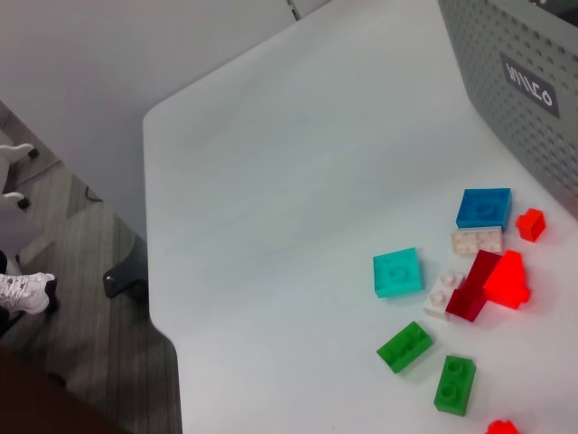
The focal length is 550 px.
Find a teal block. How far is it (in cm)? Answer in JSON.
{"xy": [397, 272], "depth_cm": 38.4}
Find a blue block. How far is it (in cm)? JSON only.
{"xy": [483, 207], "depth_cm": 38.5}
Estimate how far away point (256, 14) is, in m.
0.692
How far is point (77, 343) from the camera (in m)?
1.631
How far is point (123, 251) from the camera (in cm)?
180.2
